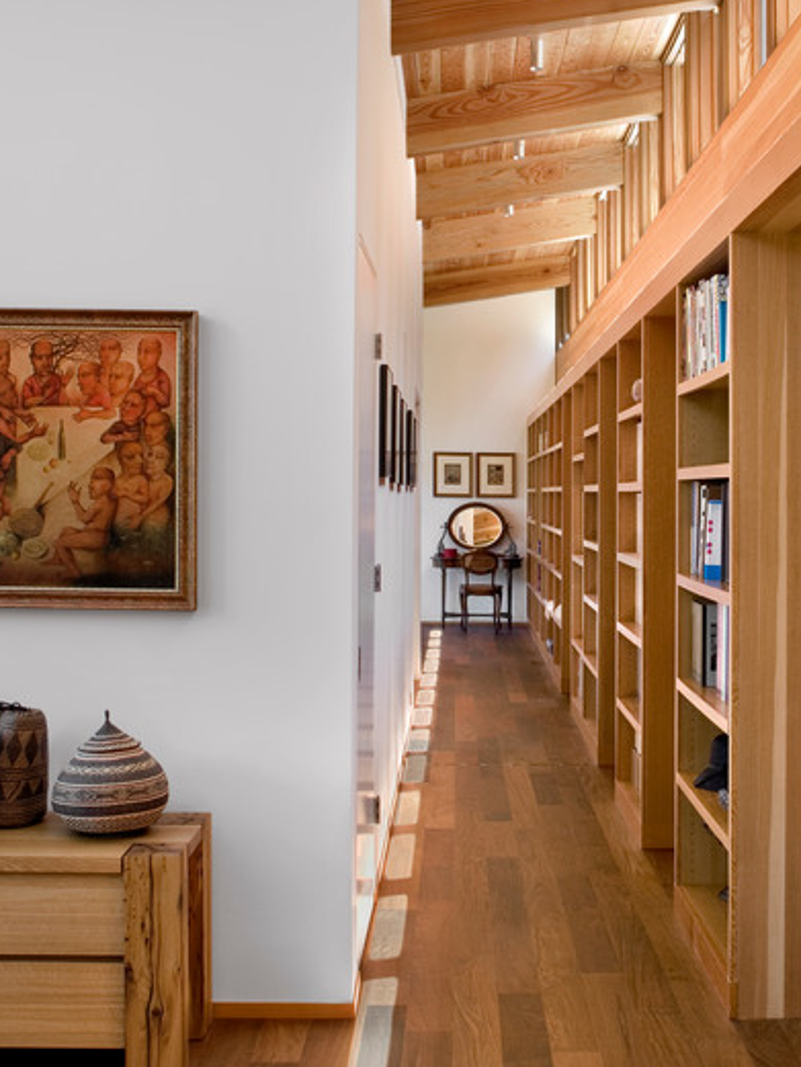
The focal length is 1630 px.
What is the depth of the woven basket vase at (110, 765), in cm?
396.7
